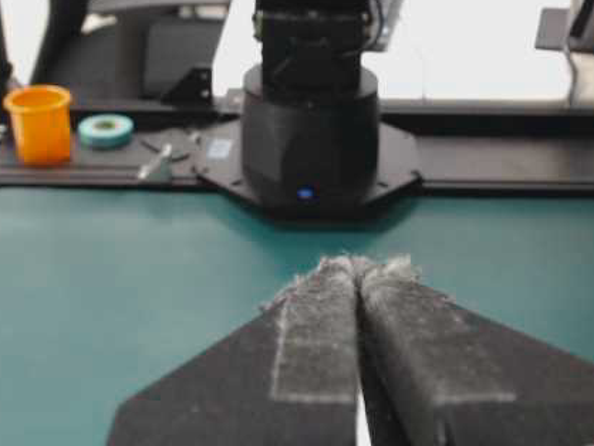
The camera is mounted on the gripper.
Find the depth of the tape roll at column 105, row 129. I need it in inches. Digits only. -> 37.1
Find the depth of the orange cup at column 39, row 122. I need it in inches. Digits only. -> 34.2
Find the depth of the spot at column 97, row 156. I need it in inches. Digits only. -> 36.0
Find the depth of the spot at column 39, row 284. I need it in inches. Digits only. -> 27.9
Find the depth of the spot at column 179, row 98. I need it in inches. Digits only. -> 40.2
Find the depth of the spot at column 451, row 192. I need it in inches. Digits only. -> 34.1
